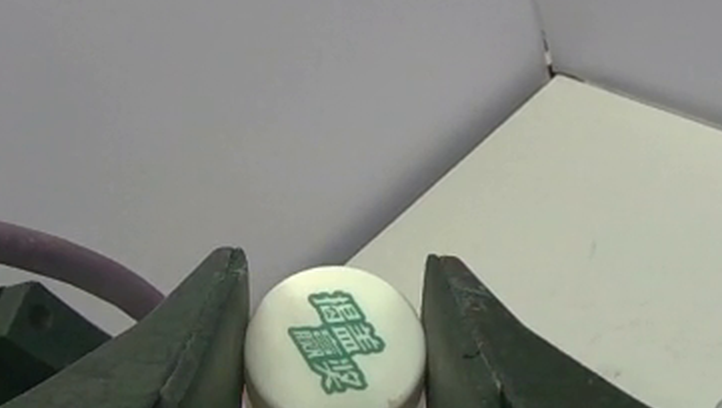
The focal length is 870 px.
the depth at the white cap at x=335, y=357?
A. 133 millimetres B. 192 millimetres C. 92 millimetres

A. 133 millimetres

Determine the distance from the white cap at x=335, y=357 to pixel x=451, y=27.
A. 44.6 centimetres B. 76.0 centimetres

B. 76.0 centimetres

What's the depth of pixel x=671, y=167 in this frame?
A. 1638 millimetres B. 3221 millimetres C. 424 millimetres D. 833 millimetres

D. 833 millimetres

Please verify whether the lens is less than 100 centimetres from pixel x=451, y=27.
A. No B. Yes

B. Yes

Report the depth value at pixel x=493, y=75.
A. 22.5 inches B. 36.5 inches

B. 36.5 inches

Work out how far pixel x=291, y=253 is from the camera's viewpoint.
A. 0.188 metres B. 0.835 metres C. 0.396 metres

B. 0.835 metres

